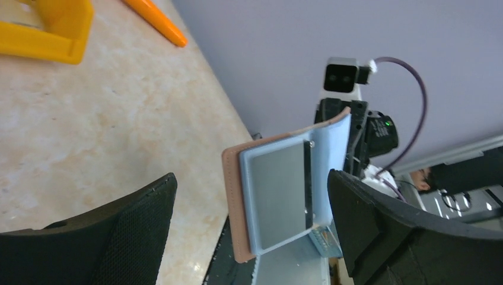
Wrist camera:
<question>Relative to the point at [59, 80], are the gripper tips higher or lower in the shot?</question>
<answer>lower</answer>
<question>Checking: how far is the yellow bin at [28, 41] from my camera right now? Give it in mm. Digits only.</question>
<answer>253</answer>
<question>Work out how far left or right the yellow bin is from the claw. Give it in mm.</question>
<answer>left: 227</answer>
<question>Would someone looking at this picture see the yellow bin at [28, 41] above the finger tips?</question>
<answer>yes</answer>
